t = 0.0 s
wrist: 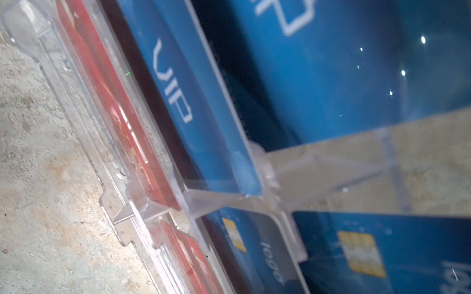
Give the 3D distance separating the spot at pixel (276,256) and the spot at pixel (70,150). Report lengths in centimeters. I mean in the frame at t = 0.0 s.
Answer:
13.6 centimeters
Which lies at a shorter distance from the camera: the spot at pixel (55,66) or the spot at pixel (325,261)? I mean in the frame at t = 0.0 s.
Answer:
the spot at pixel (325,261)
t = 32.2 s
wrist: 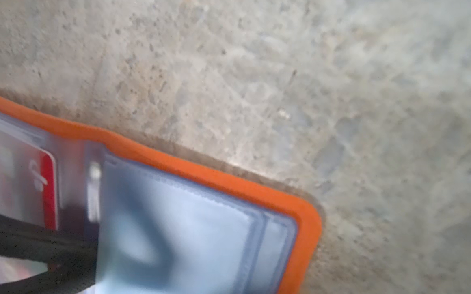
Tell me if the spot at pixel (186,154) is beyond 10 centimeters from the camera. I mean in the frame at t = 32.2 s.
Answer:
nope
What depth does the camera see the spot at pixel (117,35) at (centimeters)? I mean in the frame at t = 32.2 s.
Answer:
8.3 centimeters
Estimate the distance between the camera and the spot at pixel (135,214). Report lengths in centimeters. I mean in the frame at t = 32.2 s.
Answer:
8.6 centimeters
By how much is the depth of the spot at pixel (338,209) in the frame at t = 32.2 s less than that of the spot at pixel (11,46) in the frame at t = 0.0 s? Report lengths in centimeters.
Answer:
6.8 centimeters
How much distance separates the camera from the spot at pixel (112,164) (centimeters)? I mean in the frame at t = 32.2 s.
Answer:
8.6 centimeters
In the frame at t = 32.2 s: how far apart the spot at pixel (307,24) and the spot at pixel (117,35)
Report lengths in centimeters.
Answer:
5.4 centimeters
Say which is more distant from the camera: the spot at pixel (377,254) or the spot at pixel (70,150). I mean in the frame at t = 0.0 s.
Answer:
the spot at pixel (70,150)
